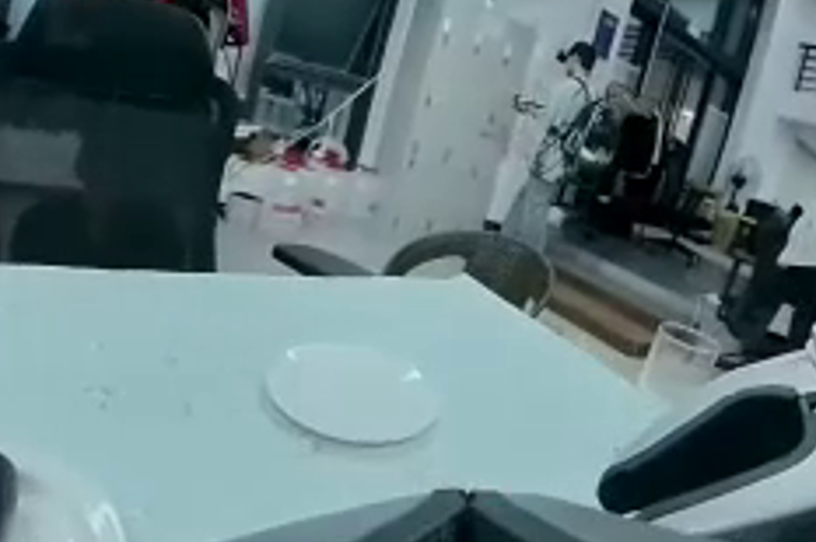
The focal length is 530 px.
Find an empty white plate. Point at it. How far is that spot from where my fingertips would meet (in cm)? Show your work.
Where the fingertips would meet: at (498, 482), depth ≈ 11.0 cm
Empty white plate: at (355, 393), depth ≈ 45.1 cm
Ahead = object depth − fingertip depth = 45.1 − 11.0 = 34.1 cm
Right of the fingertips ≈ -10.2 cm
Down from the fingertips ≈ 8.2 cm
Distance = √(ahead² + right² + down²) = √(34.1² + (-10.2)² + 8.2²) = 36.5 cm
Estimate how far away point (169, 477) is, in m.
0.296
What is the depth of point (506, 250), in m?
1.660
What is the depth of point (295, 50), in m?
3.667
